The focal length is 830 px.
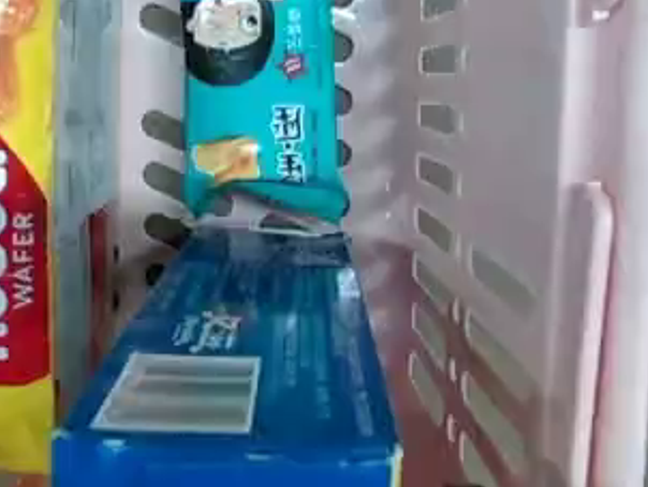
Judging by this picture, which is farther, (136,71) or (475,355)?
(136,71)

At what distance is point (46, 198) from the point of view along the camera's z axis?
197mm

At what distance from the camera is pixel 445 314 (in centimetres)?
24.3

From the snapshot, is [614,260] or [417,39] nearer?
[614,260]

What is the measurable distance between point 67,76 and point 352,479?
0.130m

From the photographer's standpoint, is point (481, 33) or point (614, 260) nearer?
point (614, 260)

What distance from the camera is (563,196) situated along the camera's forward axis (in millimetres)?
157

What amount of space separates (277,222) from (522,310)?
111 millimetres

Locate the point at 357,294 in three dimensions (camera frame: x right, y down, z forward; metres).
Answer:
(0.008, 0.013, 0.213)

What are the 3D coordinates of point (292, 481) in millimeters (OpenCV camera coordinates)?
(-5, 35, 126)

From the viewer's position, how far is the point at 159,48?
0.282 metres

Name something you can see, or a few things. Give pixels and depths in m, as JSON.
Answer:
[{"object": "upright blue box", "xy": [228, 479], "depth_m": 0.125}, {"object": "teal packet", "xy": [254, 39], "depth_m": 0.246}]

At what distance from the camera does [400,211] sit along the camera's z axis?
29.2 cm

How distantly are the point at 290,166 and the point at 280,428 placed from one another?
5.18 inches

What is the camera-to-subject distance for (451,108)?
0.754 feet

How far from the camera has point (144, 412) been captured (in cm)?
13.6

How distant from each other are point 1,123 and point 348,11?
13.5 cm

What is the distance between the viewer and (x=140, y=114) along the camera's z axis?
0.286 m
